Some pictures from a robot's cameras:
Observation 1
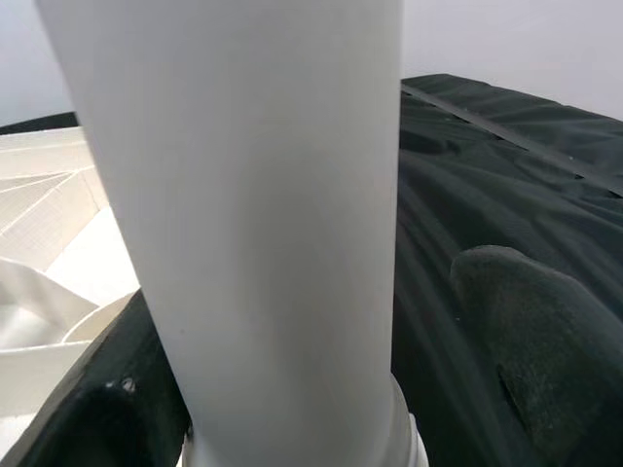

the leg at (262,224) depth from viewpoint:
2 inches.
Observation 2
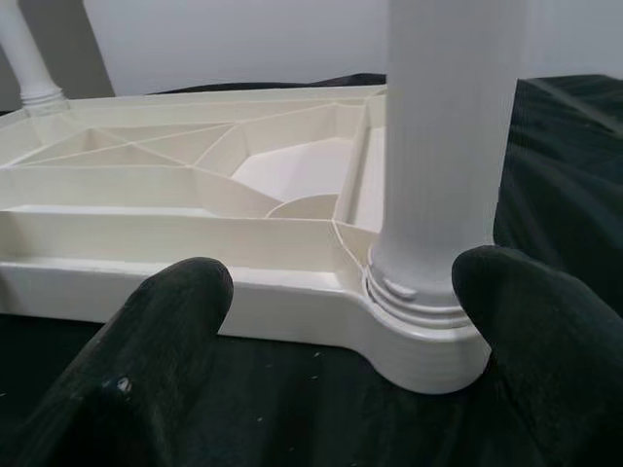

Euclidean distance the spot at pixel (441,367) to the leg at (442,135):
3 inches.
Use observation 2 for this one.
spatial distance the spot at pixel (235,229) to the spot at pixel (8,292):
4 inches.
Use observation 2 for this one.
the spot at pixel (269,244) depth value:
7 inches.
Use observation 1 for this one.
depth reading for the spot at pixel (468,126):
14 inches.
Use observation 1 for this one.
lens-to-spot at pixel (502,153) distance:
12 inches.
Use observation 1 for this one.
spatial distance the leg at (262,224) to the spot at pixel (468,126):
14 inches.
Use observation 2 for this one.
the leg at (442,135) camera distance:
4 inches.
